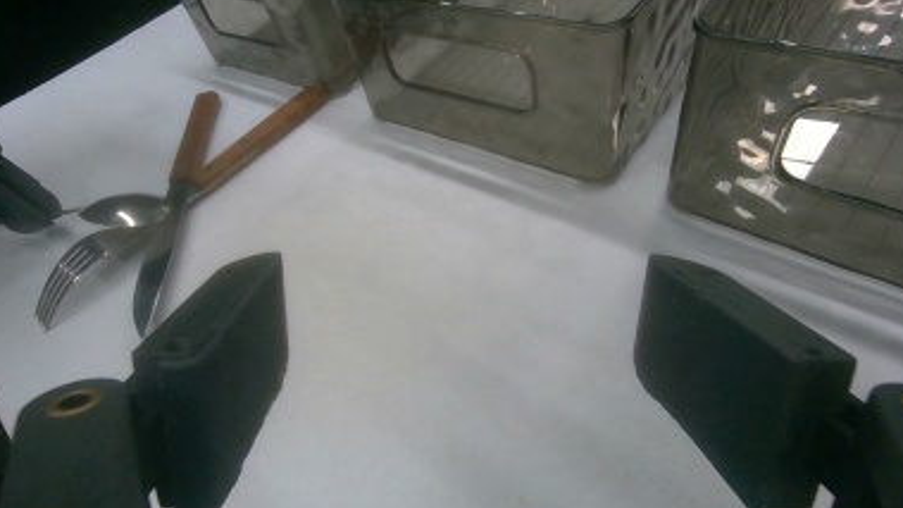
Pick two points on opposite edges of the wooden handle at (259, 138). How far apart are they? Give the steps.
True size ≈ 10.0 cm
Edge pixels: (198, 186), (324, 88)
Size in the image = sqrt((324 - 198)^2 + (186 - 88)^2) = 160 px
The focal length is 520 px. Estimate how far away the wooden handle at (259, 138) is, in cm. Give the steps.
Depth = focal length * true size / size in the image = 520 * 10.0 / 160 = 32.5 cm
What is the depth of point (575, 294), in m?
0.20
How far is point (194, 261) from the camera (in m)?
0.26
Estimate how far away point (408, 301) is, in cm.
21.6
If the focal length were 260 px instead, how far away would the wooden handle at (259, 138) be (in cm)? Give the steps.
Depth = focal length * true size / size in the image = 260 * 10.0 / 160 = 16.2 cm
